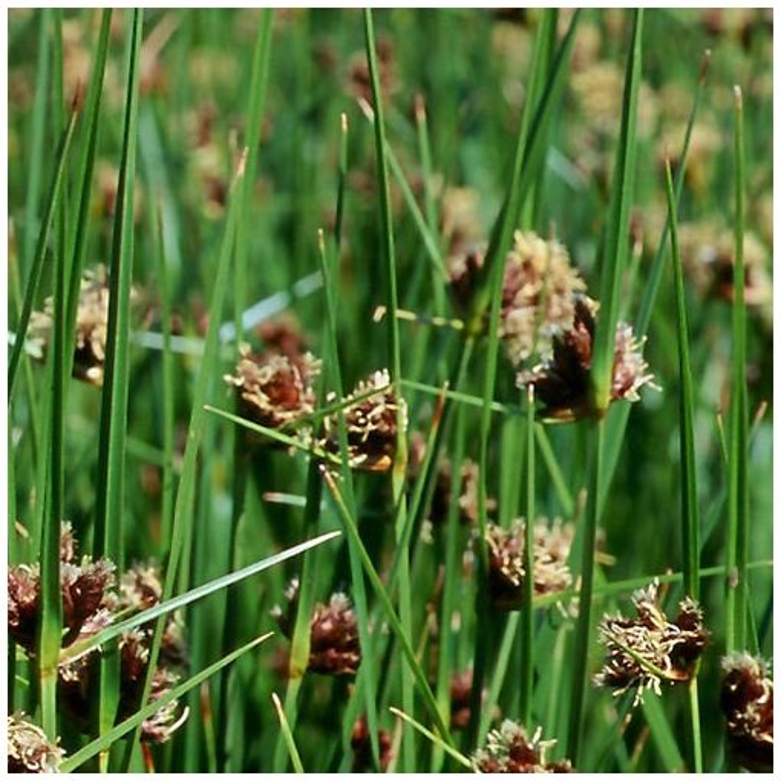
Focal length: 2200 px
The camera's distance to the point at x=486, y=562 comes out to 44.9 cm.
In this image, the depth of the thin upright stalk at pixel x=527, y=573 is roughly 41.9 cm.
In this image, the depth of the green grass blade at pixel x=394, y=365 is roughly 42.7 cm.
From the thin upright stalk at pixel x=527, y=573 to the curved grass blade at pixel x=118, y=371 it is 8.8 cm.
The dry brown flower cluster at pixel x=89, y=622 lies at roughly 39.3 cm from the camera.
